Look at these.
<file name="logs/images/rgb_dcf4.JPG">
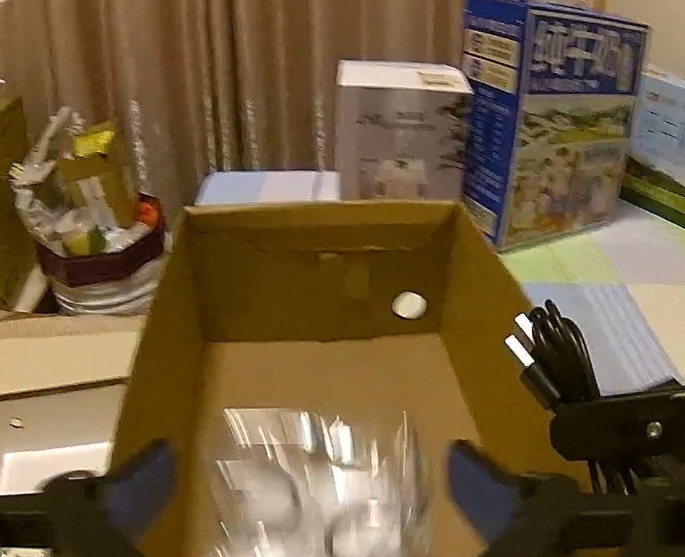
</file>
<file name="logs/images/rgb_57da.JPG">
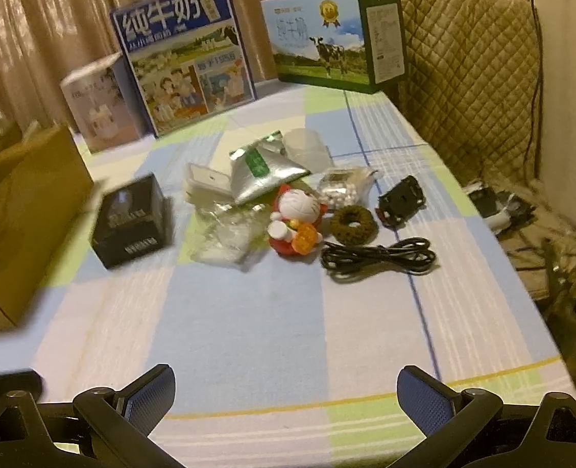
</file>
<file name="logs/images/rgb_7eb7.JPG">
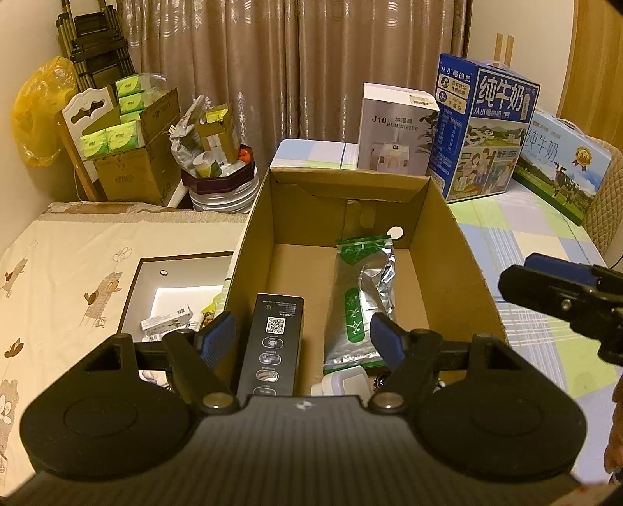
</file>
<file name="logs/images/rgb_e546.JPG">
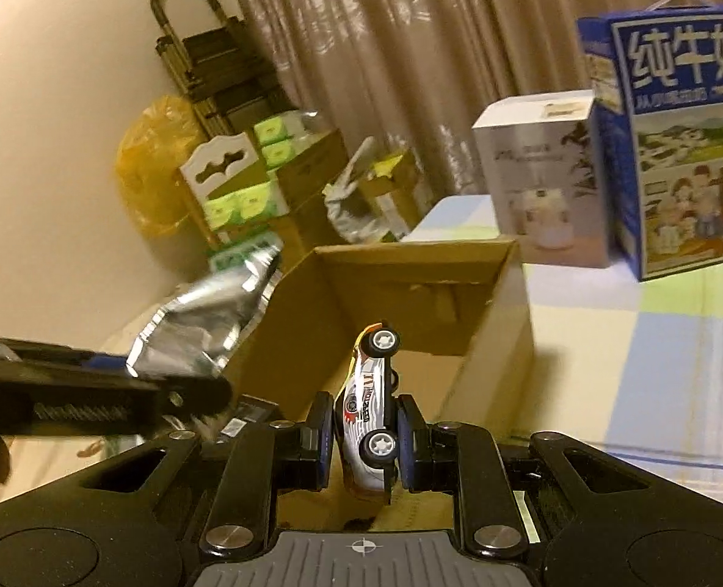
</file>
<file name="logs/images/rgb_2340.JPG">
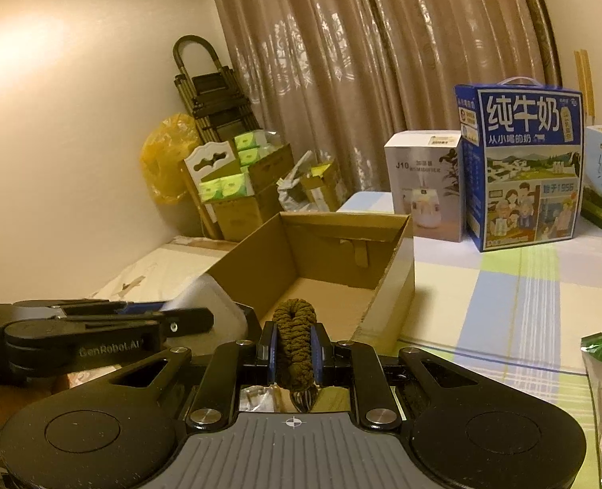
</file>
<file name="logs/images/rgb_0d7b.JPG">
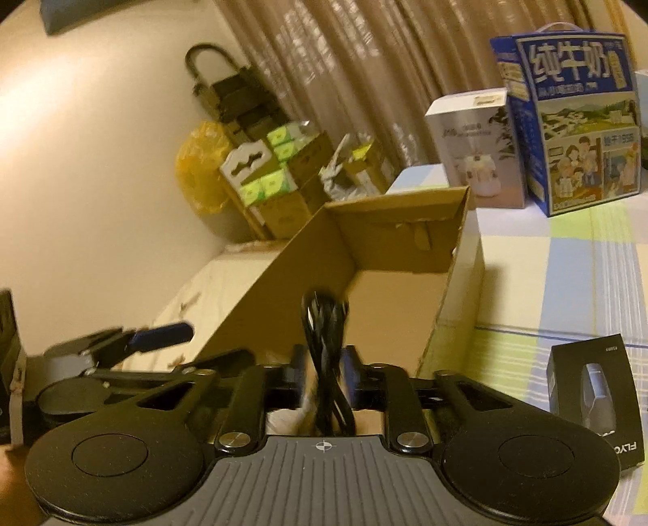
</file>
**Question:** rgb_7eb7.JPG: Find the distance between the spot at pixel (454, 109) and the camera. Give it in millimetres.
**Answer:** ~408 millimeters

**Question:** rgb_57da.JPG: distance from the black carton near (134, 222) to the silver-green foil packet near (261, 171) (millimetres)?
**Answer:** ~150 millimeters

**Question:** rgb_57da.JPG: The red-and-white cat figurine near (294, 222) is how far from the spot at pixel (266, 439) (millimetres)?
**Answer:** ~193 millimeters

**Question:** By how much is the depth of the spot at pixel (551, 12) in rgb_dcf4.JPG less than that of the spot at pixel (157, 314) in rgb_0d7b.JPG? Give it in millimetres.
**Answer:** 1012 millimeters

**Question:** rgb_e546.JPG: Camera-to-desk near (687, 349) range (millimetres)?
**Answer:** ~337 millimeters

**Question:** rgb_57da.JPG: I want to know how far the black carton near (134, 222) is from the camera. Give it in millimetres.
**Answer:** ~392 millimeters

